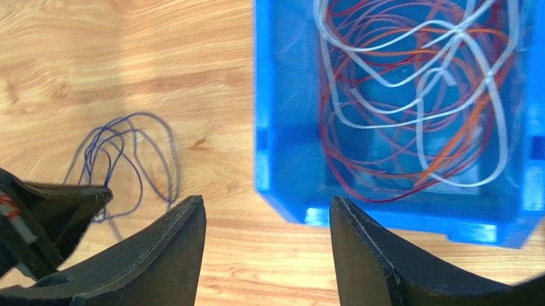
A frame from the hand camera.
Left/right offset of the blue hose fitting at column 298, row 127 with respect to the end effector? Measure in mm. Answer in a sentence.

No blue hose fitting in view, so I can't say.

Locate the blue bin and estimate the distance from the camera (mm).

column 274, row 76, 237 millimeters

